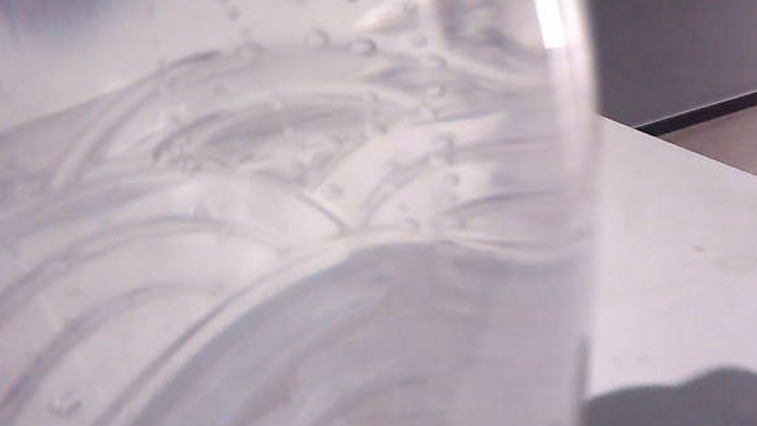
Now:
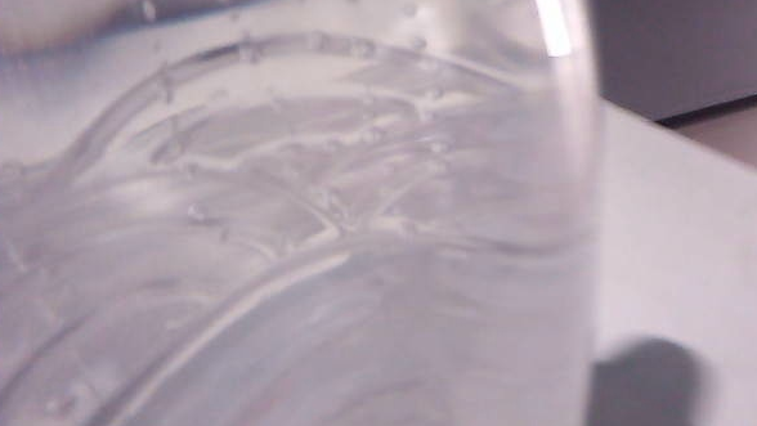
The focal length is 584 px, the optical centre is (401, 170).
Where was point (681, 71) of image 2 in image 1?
[694, 68]
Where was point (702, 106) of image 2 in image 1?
[719, 102]
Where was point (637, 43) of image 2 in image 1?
[646, 42]
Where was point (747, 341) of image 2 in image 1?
[631, 270]
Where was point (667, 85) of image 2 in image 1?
[681, 83]
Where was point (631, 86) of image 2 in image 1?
[643, 86]
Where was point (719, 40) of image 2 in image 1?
[731, 36]
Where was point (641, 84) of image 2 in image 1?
[654, 83]
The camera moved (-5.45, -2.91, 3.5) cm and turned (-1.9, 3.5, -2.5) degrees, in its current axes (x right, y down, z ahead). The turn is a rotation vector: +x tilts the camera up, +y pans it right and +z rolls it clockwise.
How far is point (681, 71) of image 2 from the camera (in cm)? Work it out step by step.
In image 1: (694, 68)
Lens distortion: small
With the camera's turn undone = (694, 68) rotated by (1.9, -3.5, 2.5) degrees = (657, 63)
Parallax in x = 657 - 681 = -24 px
Pixels from centre = 657 - 401 = 256 px
Depth = (focal length × move right - pixels from centre × move ahead) / parallax = (584 × (-5.45) - 256 × 3.5) / (-24) = (-3182.8 - 896) / (-24) = -4078.8 / (-24) = 170.0 cm
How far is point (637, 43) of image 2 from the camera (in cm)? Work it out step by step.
In image 1: (646, 42)
Lens distortion: small
With the camera's turn undone = (646, 42) rotated by (1.9, -3.5, 2.5) degrees = (612, 35)
Parallax in x = 612 - 637 = -25 px
Pixels from centre = 612 - 401 = 211 px
Depth = (focal length × move right - pixels from centre × move ahead) / parallax = (584 × (-5.45) - 211 × 3.5) / (-25) = (-3182.8 - 738.5) / (-25) = -3921.3 / (-25) = 156.9 cm
